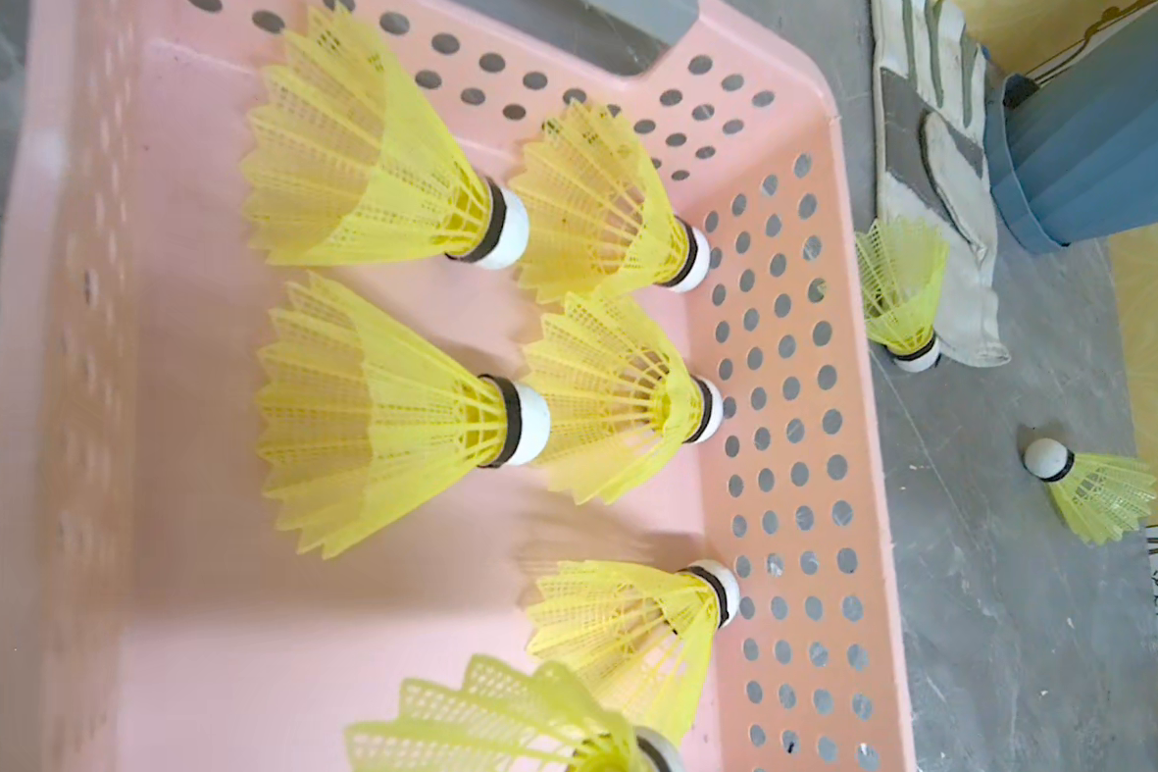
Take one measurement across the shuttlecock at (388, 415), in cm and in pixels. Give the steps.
Physical size ≈ 5.5 cm
Edges: (316, 548), (428, 343)
Size in the image = √((428 - 316)² + (548 - 343)²) = 234 px
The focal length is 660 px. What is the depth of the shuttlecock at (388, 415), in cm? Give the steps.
Depth = focal length · physical size / size in the image = 660 · 5.5 / 234 = 15.5 cm
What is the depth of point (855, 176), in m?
0.390
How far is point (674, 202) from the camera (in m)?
0.280
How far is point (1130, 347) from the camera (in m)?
0.682
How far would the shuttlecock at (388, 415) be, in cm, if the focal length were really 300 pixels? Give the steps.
Depth = focal length · physical size / size in the image = 300 · 5.5 / 234 = 7.1 cm
